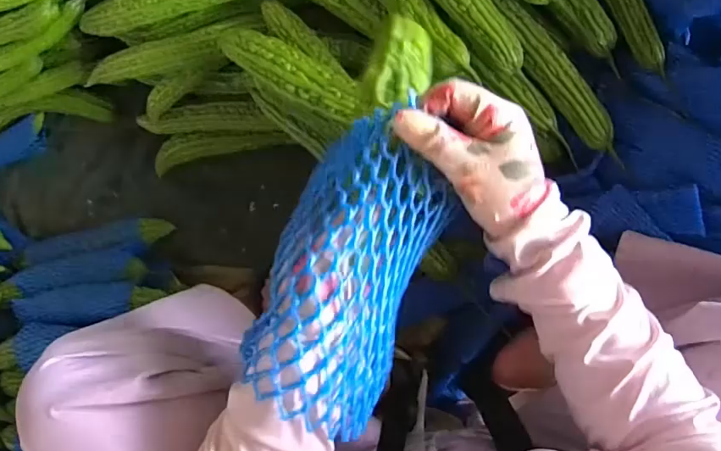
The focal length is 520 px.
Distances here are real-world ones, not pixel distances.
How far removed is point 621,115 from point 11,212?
95.6 centimetres

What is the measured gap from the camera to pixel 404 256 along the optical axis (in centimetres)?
32.0

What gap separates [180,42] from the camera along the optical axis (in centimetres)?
56.8

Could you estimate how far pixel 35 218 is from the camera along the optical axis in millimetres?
777

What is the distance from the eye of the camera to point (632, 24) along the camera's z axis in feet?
1.562

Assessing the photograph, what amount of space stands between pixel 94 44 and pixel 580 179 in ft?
2.354

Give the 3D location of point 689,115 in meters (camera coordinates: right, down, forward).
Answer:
(0.345, -0.110, 0.457)

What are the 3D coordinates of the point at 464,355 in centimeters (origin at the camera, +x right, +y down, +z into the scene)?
(13.0, 16.2, 62.7)

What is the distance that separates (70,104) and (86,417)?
581 mm

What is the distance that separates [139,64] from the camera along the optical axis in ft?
1.906

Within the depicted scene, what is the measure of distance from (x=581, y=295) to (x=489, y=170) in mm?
98

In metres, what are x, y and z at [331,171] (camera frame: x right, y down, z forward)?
(-0.019, -0.034, 0.333)

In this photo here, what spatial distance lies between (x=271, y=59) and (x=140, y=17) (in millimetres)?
212

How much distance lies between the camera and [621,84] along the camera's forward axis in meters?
0.520

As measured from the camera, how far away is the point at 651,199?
48.2 centimetres

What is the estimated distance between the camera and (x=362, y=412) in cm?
31.8

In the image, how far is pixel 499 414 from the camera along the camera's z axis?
414 millimetres
